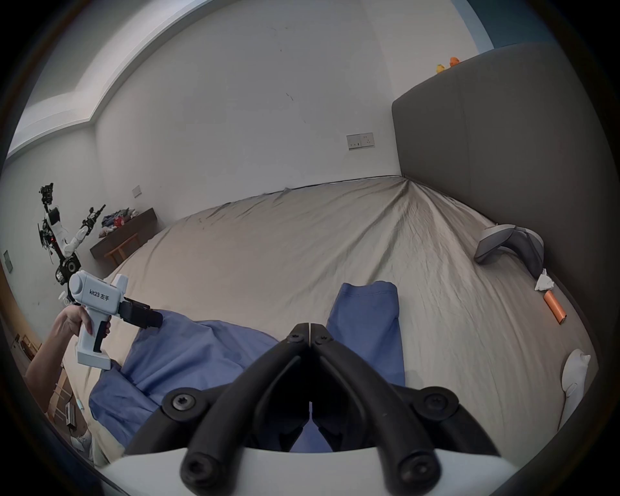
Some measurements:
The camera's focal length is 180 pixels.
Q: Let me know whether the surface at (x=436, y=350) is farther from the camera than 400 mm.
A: No
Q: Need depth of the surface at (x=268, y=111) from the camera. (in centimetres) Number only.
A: 98.2
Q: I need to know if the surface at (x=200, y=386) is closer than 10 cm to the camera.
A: No
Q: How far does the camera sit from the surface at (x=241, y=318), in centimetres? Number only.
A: 30.8
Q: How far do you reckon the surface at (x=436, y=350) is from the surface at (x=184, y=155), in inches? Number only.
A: 70.0
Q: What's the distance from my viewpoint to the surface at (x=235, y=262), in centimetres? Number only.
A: 50.1
